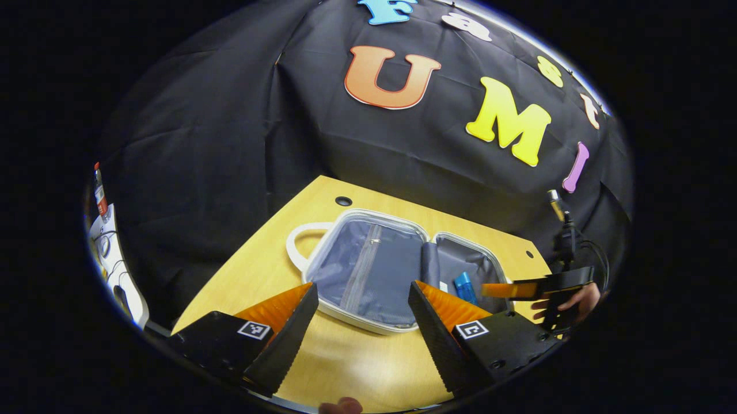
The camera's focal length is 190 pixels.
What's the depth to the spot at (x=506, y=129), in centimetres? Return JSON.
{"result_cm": 45.6}
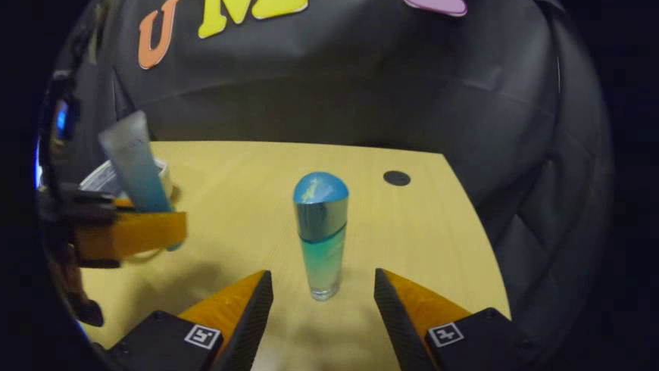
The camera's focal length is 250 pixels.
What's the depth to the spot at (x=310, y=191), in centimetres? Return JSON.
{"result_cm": 16.0}
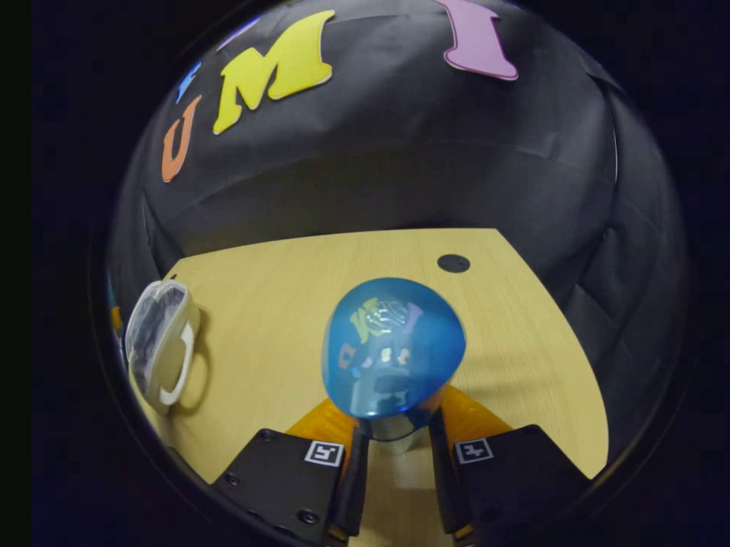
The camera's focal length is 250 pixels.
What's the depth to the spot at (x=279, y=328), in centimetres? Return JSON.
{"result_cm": 30.8}
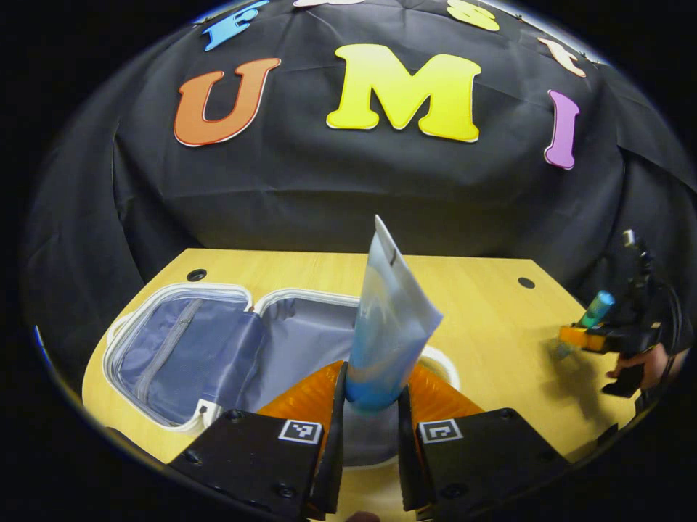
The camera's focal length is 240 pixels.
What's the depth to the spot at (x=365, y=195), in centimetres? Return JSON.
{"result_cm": 51.9}
